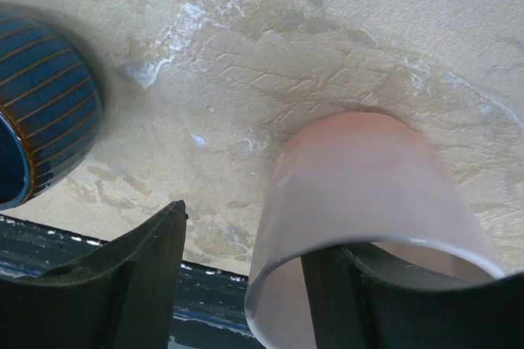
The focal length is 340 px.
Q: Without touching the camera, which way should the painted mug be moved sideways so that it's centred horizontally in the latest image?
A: right
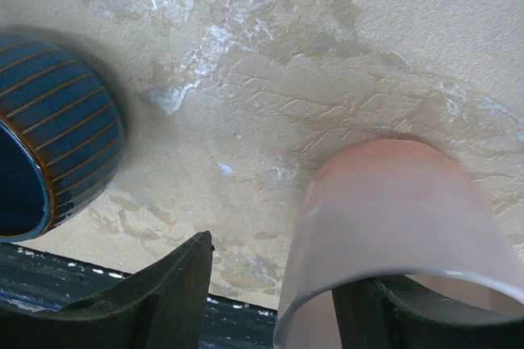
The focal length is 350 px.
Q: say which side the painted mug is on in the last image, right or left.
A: left
